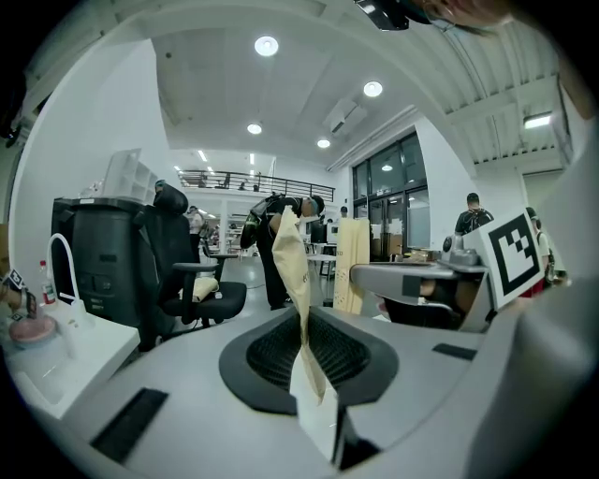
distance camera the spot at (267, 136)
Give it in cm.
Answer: 478.1 cm
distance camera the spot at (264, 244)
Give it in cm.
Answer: 147.6 cm
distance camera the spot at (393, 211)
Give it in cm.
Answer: 413.4 cm
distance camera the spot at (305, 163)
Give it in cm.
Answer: 597.8 cm
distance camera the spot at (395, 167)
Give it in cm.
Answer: 393.5 cm
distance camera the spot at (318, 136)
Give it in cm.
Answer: 494.1 cm
